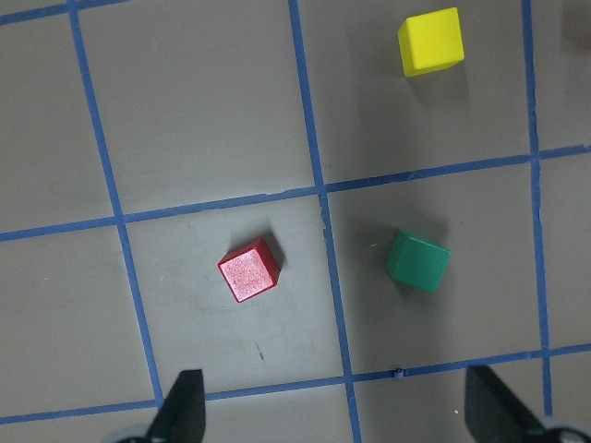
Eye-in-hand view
Question: On which side of the green cube at (x=417, y=260) do the gripper's jaws appear in the photo, left or right?
Answer: left

Question: Taking the red block at (x=249, y=268) as the fixed target, in which direction, right or left, must the green cube at (x=417, y=260) travel within the frame?
Answer: left

